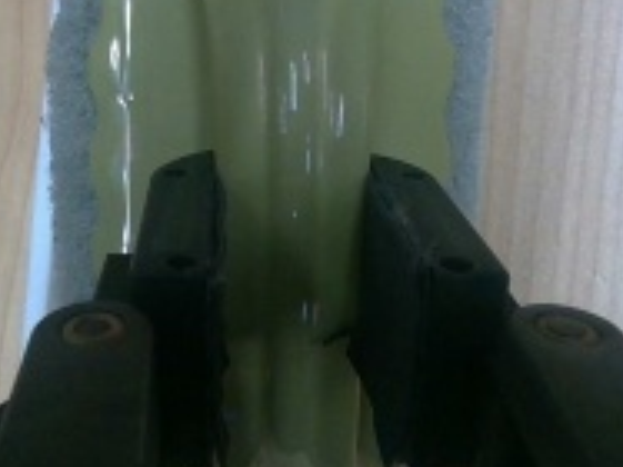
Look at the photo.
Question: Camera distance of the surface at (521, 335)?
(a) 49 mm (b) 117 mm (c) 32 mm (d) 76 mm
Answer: d

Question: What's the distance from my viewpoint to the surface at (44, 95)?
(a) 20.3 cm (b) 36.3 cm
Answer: a

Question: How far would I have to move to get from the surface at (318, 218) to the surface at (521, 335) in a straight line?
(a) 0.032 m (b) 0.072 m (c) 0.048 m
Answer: a

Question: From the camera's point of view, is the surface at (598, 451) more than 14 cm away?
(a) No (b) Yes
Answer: a

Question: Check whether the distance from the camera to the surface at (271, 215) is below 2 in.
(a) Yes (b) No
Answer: b

